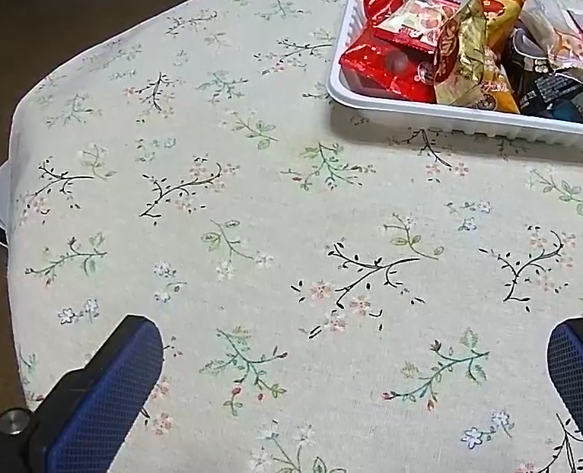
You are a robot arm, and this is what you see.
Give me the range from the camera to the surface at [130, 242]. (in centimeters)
25.9 centimeters
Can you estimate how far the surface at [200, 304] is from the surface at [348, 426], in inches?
3.7 inches
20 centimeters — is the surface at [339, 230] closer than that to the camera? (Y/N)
N
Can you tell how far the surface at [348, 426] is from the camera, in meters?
0.194 meters
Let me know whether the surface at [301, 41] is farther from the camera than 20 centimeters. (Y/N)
Y
